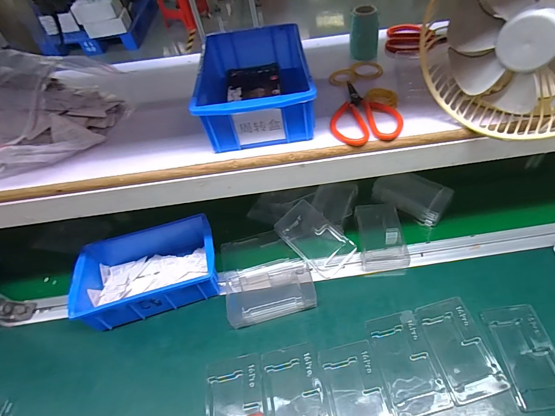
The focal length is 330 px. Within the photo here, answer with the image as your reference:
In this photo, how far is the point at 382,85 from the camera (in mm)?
466

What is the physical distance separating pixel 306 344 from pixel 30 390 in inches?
15.18

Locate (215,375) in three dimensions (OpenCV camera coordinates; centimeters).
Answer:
(-7.9, 22.5, 44.9)

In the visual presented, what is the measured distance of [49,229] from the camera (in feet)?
2.104

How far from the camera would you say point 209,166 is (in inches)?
15.48

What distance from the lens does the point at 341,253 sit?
52.7 cm

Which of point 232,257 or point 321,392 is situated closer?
point 321,392

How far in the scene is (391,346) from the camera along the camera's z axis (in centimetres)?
43.0

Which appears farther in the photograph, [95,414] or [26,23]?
[26,23]

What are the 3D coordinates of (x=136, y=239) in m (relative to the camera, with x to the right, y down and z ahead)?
(-0.243, 0.056, 0.612)

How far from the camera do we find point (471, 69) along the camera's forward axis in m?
0.341

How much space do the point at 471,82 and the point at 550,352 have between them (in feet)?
1.186

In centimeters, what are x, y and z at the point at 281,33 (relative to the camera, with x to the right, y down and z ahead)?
(0.8, -24.7, 47.3)

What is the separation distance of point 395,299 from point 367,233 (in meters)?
0.126

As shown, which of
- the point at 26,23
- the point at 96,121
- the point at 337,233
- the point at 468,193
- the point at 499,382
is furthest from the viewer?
the point at 26,23

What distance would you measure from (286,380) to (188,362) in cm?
14.0

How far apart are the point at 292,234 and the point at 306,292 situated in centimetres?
11.2

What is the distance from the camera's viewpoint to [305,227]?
1.855 ft

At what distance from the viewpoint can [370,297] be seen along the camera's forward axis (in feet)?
1.601

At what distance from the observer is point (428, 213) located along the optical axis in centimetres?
53.7

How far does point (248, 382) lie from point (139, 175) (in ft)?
0.970

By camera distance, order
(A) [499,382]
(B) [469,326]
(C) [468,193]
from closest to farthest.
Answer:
(A) [499,382]
(B) [469,326]
(C) [468,193]
